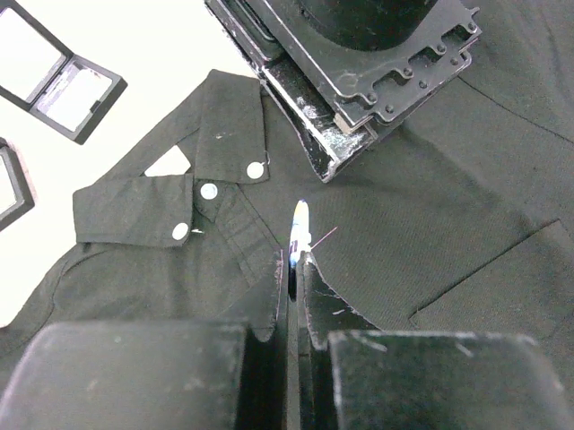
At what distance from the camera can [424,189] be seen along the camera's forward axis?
0.214 metres

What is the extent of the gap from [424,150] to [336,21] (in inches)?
4.91

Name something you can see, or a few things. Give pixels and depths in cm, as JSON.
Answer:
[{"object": "collar", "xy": [229, 125], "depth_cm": 25.1}, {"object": "brooch", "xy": [300, 225], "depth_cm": 14.3}]

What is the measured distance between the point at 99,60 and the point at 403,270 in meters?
0.329

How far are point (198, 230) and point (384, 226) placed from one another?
118 mm

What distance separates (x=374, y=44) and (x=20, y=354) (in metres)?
0.282

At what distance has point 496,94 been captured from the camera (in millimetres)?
220

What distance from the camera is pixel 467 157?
0.700 ft

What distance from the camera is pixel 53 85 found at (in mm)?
323

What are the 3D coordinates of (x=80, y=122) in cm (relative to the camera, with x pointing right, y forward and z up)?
(-18.2, 29.9, 8.0)

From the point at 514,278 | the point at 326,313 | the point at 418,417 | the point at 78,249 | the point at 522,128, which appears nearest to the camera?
the point at 418,417

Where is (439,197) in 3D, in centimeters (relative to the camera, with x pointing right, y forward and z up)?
(8.9, 21.0, 1.1)

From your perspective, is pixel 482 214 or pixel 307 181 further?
pixel 307 181

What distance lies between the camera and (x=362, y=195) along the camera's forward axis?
0.221 m

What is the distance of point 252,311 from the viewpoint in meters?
0.085

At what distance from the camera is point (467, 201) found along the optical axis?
20.5 cm

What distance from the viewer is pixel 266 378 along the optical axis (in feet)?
0.167

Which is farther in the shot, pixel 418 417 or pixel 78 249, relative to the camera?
pixel 78 249
